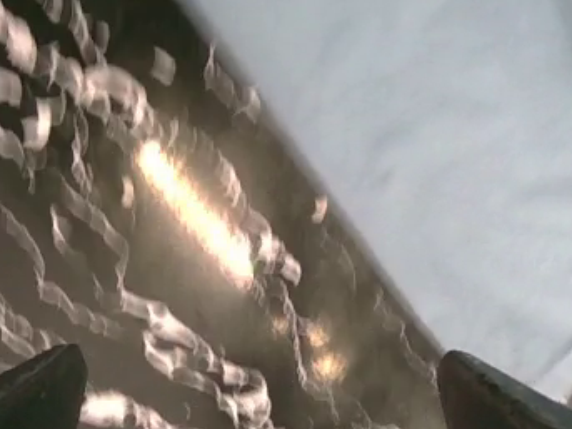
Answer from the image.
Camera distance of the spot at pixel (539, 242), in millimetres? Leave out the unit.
319
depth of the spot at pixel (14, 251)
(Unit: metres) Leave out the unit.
0.310
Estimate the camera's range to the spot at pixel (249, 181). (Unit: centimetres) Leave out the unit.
30.5
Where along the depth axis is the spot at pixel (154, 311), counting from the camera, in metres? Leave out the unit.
0.323
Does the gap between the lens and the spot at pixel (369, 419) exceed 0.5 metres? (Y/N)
N
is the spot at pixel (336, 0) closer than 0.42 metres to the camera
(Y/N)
Y
